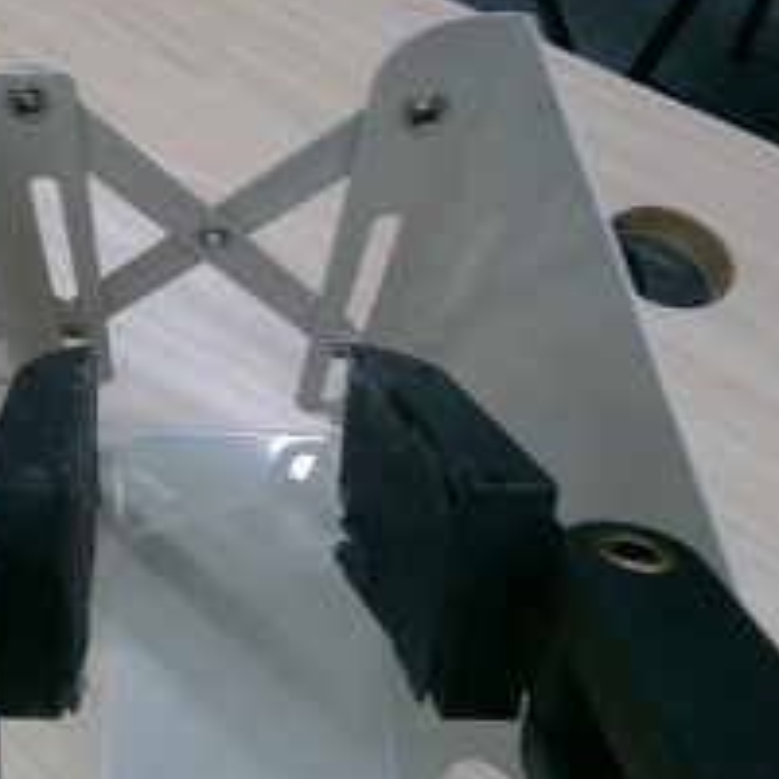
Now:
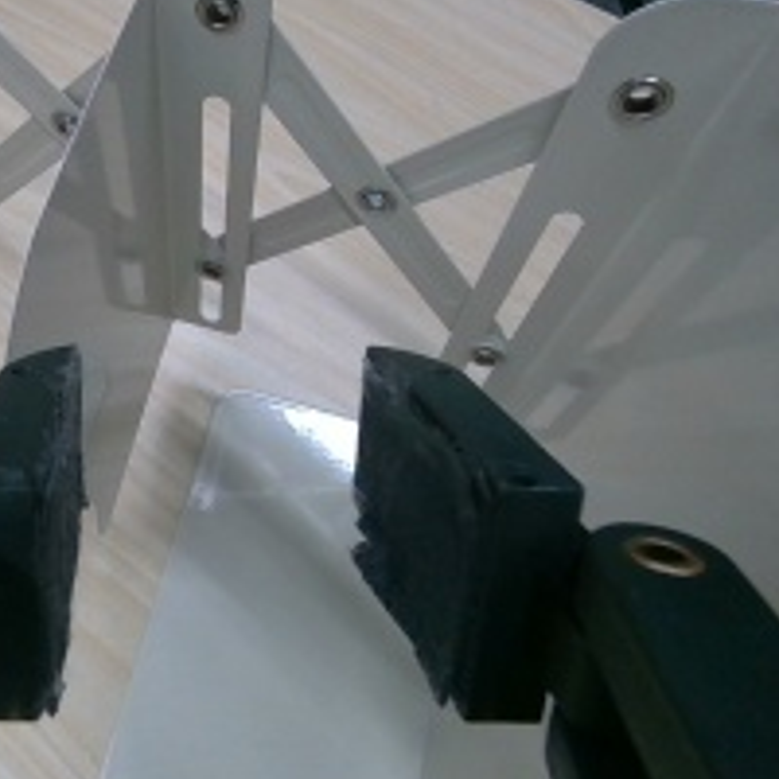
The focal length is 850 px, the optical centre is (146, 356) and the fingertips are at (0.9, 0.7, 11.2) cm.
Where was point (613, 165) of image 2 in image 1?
[414, 168]
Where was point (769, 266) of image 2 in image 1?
[559, 220]
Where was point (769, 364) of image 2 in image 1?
[576, 300]
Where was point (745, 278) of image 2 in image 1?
[544, 234]
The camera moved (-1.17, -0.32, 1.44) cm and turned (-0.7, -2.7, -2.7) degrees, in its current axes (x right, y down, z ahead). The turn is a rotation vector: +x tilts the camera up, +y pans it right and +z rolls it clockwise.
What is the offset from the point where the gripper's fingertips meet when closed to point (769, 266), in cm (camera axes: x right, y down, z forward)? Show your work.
In image 1: (559, 220)
Lens distortion: small
Corrected for the turn = (559, 220) rotated by (0.7, 2.7, 2.7) degrees = (617, 227)
Parallax in x = 617 - 769 = -152 px
Pixels from centre = 617 - 146 = 471 px
Depth = (focal length * move right - pixels from centre * move ahead) / parallax = (850 * (-1.17) - 471 * 1.44) / (-152) = (-994.5 - 678.24) / (-152) = -1672.74 / (-152) = 11.0 cm
Right of the camera = (x - centre x) * depth / focal length = (769 - 146) * 11.0 / 850 = 8.1 cm
Down from the camera = (y - centre y) * depth / focal length = (266 - 356) * 11.0 / 850 = -1.2 cm
From the fingertips = (right, down, depth) - fingertips = (8.1, -1.2, 11.0) - (0.9, 0.7, 11.2) = (7.2, -1.9, -0.2) cm
If I closed now, would that point be between the fingertips? no
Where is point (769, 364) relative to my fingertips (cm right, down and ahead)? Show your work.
In image 1: (576, 300)
Lens distortion: small
Corrected for the turn = (576, 300) rotated by (0.7, 2.7, 2.7) degrees = (630, 310)
Parallax in x = 630 - 769 = -139 px
Pixels from centre = 630 - 146 = 484 px
Depth = (focal length * move right - pixels from centre * move ahead) / parallax = (850 * (-1.17) - 484 * 1.44) / (-139) = (-994.5 - 696.96) / (-139) = -1691.46 / (-139) = 12.2 cm
Right of the camera = (x - centre x) * depth / focal length = (769 - 146) * 12.2 / 850 = 8.9 cm
Down from the camera = (y - centre y) * depth / focal length = (364 - 356) * 12.2 / 850 = 0.1 cm
From the fingertips = (right, down, depth) - fingertips = (8.9, 0.1, 12.2) - (0.9, 0.7, 11.2) = (8.0, -0.6, 1.0) cm
If I closed now, would that point be between the fingertips? no
